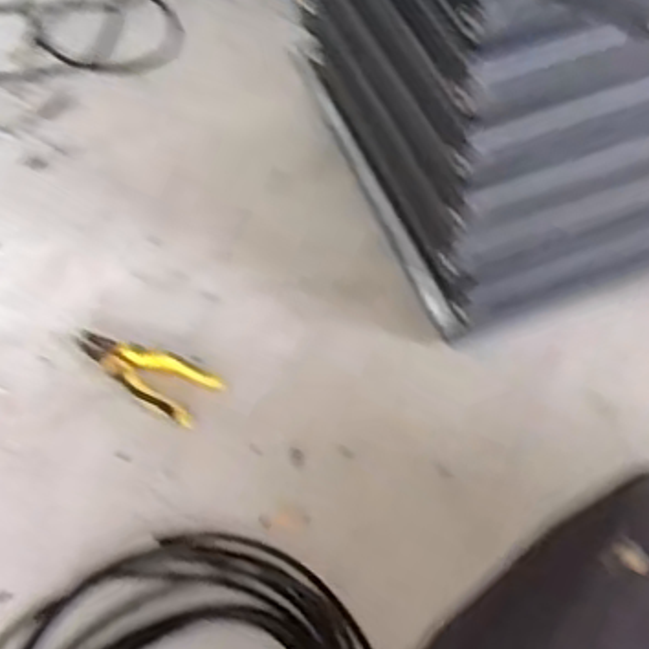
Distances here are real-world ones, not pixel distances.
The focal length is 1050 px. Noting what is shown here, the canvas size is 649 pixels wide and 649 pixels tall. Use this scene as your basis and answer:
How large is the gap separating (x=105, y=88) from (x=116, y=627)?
0.845 meters

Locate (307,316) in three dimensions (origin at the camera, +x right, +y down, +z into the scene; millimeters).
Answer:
(-21, -10, 1310)

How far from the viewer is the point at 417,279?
124.4 cm

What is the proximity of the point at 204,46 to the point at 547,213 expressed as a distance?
0.720 metres

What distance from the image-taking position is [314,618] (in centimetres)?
103.8

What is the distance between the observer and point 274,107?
4.891 feet

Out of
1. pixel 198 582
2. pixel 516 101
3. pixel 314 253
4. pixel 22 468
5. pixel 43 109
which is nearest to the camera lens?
pixel 516 101

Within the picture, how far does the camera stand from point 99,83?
1607 millimetres

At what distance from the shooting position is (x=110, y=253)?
1397 millimetres

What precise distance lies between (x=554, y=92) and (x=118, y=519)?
0.631 meters

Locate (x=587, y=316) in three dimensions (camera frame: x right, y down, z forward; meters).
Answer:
(0.312, -0.010, 1.234)

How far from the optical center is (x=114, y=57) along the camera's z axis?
1644 millimetres

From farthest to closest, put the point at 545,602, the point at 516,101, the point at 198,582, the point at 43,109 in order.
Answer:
the point at 43,109, the point at 198,582, the point at 516,101, the point at 545,602

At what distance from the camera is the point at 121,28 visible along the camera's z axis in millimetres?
1672

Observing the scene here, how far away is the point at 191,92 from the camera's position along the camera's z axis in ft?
5.109

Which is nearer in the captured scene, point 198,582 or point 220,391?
point 198,582

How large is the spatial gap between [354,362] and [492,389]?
169 mm

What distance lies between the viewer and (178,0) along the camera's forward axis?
169.1 centimetres

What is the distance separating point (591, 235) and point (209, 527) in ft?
1.754

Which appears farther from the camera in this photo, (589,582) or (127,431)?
(127,431)

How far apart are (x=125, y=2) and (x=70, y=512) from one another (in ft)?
2.959

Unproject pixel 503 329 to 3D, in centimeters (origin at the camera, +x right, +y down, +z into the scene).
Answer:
(21.2, 0.5, 123.8)

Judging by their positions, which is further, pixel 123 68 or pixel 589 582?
pixel 123 68
